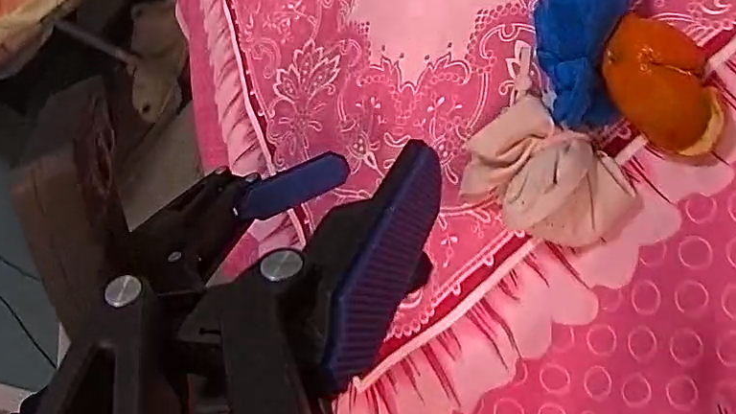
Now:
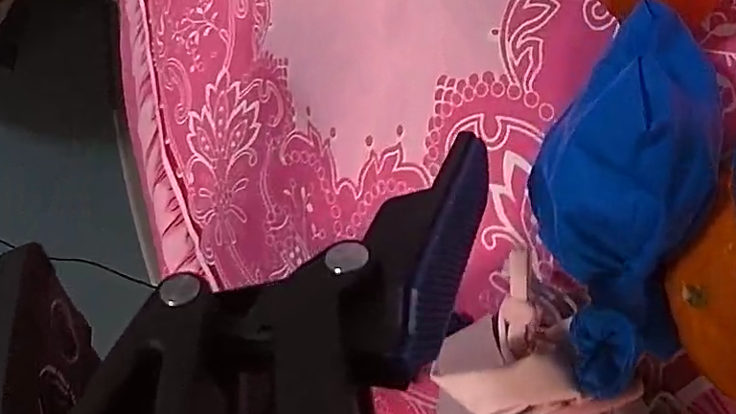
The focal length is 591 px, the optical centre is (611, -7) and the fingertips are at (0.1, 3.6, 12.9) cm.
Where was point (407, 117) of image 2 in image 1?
[456, 36]
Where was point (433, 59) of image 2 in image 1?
[475, 3]
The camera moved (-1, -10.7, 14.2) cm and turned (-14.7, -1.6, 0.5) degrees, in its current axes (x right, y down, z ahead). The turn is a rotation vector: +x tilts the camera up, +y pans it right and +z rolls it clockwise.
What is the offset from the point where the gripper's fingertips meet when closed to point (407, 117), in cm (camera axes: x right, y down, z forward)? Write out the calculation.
Match in image 1: (456, 36)
Lens distortion: small
Corrected for the turn = (456, 36) rotated by (14.7, 1.6, -0.5) degrees = (471, -115)
Shift in y = -115 − 117 = -232 px
Pixels from centre = -115 − (-7) = -108 px
Depth = (focal length × move down − pixels from centre × move ahead) ÷ shift = (591 × (-10.7) − (-108) × 14.2) ÷ (-232) = (-6323.7 − (-1533.6)) ÷ (-232) = -4790.1 ÷ (-232) = 20.6 cm
Right of the camera ≈ -7.6 cm
Down from the camera ≈ 4.6 cm
From the fingertips = (right, down, depth) − fingertips = (-7.6, 4.6, 20.6) − (0.1, 3.6, 12.9) = (-7.7, 1.0, 7.7) cm
Between the fingers? no
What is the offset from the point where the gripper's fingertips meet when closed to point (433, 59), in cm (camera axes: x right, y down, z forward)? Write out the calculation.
Match in image 1: (475, 3)
Lens distortion: small
Corrected for the turn = (475, 3) rotated by (14.7, 1.6, -0.5) degrees = (488, -150)
Shift in y = -150 − 59 = -209 px
Pixels from centre = -150 − (-7) = -143 px
Depth = (focal length × move down − pixels from centre × move ahead) ÷ shift = (591 × (-10.7) − (-143) × 14.2) ÷ (-209) = (-6323.7 − (-2030.6)) ÷ (-209) = -4293.1 ÷ (-209) = 20.5 cm
Right of the camera ≈ -6.4 cm
Down from the camera ≈ 2.4 cm
From the fingertips = (right, down, depth) − fingertips = (-6.4, 2.4, 20.5) − (0.1, 3.6, 12.9) = (-6.5, -1.2, 7.6) cm
Between the fingers? no
